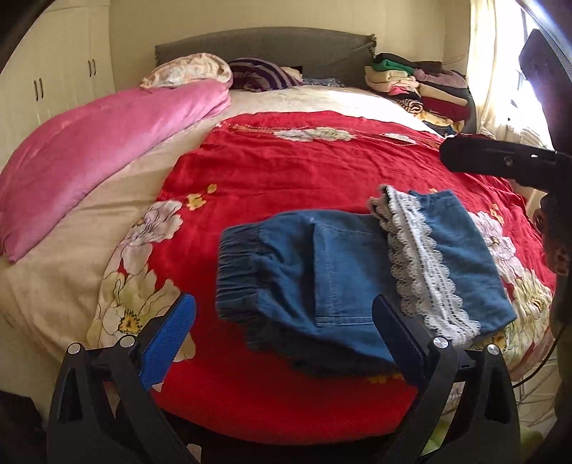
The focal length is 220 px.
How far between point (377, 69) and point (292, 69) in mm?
749

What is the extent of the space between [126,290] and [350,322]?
9.09 inches

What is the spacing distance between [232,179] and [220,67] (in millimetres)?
1245

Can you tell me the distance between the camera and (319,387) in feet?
0.48

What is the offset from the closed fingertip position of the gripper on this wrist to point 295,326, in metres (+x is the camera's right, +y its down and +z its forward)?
(0.008, 0.028, 0.009)

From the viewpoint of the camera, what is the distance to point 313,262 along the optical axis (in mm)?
178

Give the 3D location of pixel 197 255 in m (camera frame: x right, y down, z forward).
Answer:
(-0.093, 0.023, 0.224)

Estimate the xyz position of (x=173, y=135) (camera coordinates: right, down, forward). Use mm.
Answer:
(-357, -322, 590)

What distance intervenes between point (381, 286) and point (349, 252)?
47mm

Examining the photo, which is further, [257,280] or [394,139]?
[394,139]

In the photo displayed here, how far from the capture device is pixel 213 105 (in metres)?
0.72

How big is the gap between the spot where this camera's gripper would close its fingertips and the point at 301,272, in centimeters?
4.3

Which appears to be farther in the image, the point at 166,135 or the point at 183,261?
the point at 166,135

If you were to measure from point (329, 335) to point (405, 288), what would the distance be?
105mm

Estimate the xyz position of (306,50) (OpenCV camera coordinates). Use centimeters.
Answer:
(19.9, -166.4, 145.8)

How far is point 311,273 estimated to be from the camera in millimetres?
172

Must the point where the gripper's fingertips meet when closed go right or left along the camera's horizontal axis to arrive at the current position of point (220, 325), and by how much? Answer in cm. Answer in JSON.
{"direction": "left", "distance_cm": 5.7}

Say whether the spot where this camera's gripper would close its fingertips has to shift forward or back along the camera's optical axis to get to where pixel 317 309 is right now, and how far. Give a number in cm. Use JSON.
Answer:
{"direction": "forward", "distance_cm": 2.3}

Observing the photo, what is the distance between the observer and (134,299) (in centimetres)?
18.9

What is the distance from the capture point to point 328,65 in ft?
5.07

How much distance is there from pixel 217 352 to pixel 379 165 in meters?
0.41

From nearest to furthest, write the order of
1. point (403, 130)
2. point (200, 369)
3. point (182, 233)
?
point (200, 369), point (182, 233), point (403, 130)

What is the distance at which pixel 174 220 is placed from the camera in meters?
0.26

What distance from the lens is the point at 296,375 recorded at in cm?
15.4

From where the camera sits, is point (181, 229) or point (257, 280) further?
point (181, 229)

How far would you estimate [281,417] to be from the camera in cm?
12.6

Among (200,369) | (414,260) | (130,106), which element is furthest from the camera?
(130,106)
